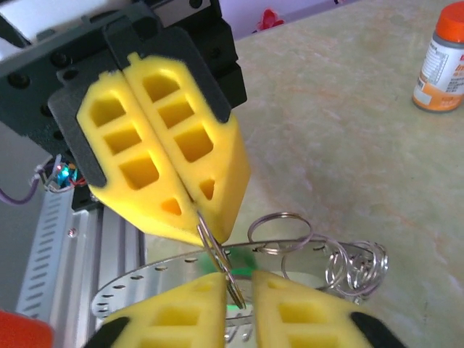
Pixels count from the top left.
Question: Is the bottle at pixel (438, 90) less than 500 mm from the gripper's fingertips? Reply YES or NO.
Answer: YES

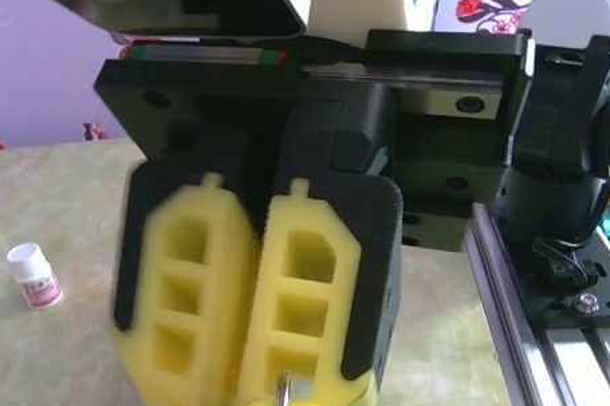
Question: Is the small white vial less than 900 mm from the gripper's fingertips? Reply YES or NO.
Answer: YES

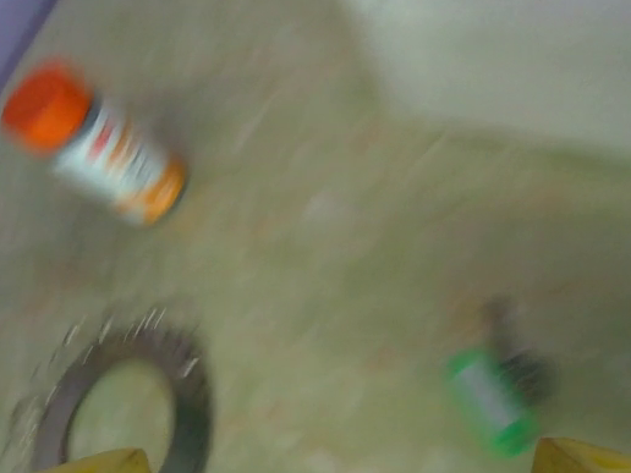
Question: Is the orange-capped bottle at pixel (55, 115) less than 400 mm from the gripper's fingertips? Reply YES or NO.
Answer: YES

